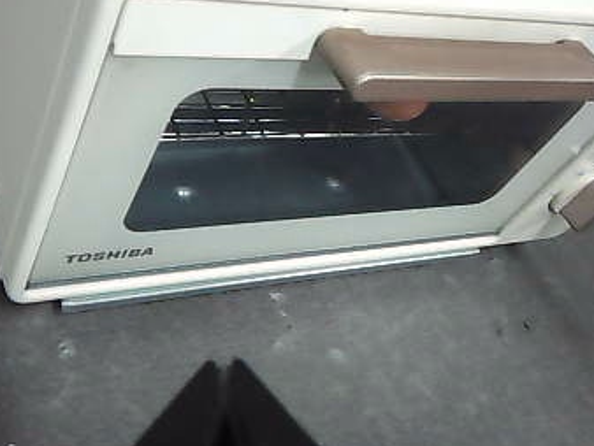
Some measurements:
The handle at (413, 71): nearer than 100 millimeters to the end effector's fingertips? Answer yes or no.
No
